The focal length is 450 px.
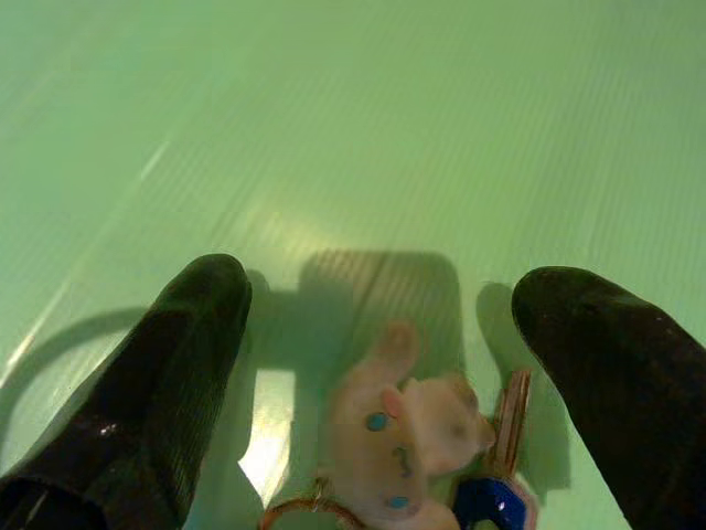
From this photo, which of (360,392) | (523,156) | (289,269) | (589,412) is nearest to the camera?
(589,412)

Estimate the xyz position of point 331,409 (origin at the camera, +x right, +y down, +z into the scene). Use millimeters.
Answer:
(-5, 33, 99)

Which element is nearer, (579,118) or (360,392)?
(360,392)

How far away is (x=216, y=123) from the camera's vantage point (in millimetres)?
137

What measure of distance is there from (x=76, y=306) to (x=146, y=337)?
0.06 metres

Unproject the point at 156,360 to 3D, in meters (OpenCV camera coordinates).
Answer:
(-0.028, 0.014, 0.063)

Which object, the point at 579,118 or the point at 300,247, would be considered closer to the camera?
the point at 300,247

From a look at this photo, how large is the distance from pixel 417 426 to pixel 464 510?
0.03 metres

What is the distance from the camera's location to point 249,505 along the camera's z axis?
0.10 metres

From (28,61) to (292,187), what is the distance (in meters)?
0.10

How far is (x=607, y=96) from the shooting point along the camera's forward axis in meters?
0.16

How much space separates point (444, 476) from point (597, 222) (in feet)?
0.31

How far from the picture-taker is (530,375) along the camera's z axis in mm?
106

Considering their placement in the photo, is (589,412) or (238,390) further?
(238,390)

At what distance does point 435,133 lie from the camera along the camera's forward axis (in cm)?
14.5

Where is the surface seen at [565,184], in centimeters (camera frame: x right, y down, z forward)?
(7.1, -2.6, 14.5)

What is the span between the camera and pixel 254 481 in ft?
0.33

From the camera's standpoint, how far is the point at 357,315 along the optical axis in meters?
0.12

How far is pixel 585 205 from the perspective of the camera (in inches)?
5.62

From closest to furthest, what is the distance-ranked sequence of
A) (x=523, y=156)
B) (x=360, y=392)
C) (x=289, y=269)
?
(x=360, y=392), (x=289, y=269), (x=523, y=156)

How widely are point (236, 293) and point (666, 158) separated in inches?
6.09

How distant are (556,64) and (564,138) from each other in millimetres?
32

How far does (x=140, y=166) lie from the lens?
0.13m
